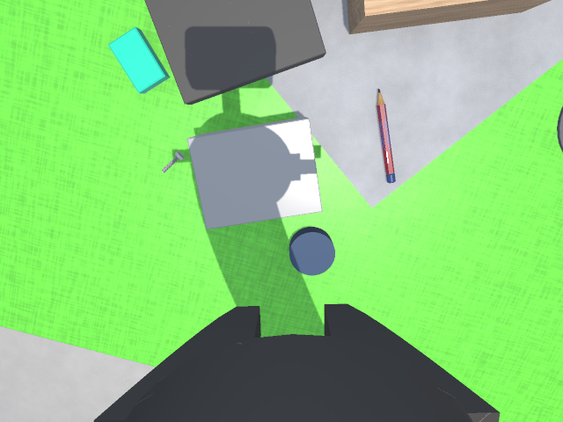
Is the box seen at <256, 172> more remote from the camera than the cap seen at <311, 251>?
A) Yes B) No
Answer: B
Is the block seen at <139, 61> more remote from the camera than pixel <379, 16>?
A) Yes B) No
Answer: A
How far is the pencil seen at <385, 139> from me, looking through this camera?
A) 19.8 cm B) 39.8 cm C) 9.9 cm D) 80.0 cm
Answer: B
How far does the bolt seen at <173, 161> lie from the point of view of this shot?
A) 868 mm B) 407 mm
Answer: B
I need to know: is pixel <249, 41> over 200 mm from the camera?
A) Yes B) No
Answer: A
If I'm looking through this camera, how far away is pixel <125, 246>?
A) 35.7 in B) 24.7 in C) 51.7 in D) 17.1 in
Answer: D
